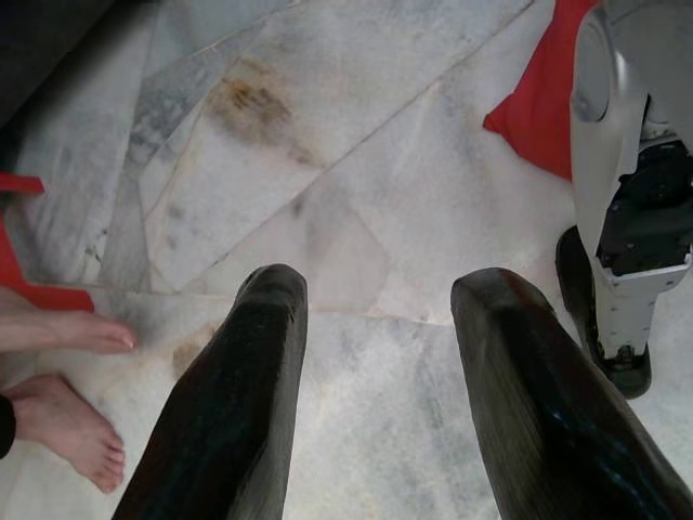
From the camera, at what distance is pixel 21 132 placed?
34.34 inches

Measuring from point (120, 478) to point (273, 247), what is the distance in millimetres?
475

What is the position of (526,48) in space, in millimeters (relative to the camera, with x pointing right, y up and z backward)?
(223, 267, -551)

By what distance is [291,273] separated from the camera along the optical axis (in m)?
0.096

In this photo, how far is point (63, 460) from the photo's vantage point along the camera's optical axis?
77.7 centimetres

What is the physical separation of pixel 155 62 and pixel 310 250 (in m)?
0.463

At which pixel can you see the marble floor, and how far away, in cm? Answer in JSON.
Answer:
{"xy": [358, 163], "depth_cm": 61.8}

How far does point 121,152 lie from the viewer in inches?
30.60

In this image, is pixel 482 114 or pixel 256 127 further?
pixel 256 127

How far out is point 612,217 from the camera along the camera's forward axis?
0.963ft

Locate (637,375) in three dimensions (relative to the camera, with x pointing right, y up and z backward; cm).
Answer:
(30.1, -12.3, -45.8)

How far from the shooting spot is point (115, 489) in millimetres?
727

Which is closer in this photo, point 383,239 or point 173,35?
point 383,239

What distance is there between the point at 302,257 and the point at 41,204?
0.578 metres

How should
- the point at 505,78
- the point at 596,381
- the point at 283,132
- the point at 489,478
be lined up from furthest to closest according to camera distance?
the point at 283,132
the point at 505,78
the point at 489,478
the point at 596,381

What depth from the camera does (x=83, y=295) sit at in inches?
30.04

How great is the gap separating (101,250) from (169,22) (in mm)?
421

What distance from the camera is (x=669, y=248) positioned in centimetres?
30.6
